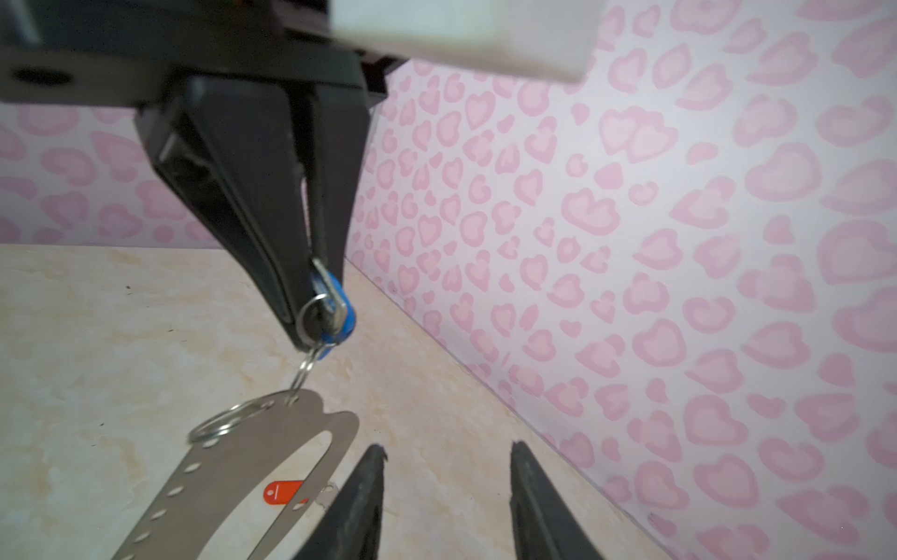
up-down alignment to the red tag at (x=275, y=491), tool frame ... Down 0.236 m.
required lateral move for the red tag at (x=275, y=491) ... Left.
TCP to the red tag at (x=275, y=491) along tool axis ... 0.136 m.
